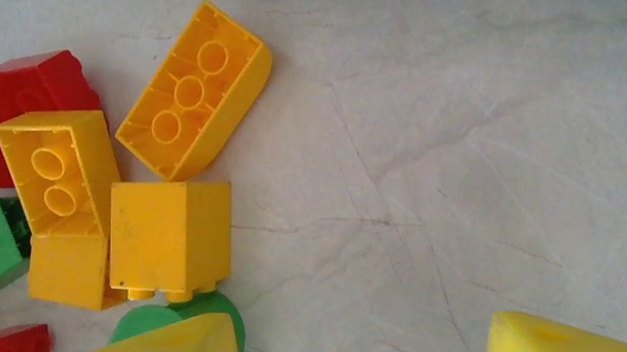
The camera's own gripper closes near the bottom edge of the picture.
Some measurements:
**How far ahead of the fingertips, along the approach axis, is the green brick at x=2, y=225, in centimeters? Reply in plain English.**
Around 10.0cm to go.

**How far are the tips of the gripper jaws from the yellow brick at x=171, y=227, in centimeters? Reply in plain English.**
Roughly 9.5cm.

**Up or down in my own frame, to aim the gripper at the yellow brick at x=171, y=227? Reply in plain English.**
Go down.

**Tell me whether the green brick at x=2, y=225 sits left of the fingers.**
yes

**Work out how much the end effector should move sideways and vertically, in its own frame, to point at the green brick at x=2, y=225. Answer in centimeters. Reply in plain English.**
It's 15.4cm left and 4.2cm down.

